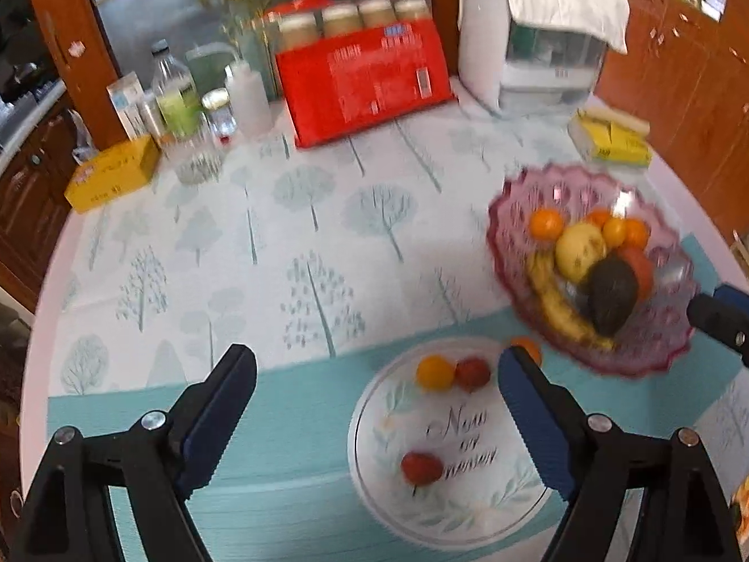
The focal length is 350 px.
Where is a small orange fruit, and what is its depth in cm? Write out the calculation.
Position in the image: (435, 373)
Edges: (415, 373), (455, 373)
Apparent size = 455 - 415 = 40 px
Actual size ≈ 3.5 cm
Distance = focal length × actual size / apparent size = 350 × 3.5 / 40 = 30.6 cm
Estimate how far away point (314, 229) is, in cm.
42.2
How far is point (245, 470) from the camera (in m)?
0.261
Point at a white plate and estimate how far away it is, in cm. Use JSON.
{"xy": [489, 508], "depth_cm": 23.5}
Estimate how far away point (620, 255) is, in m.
0.312
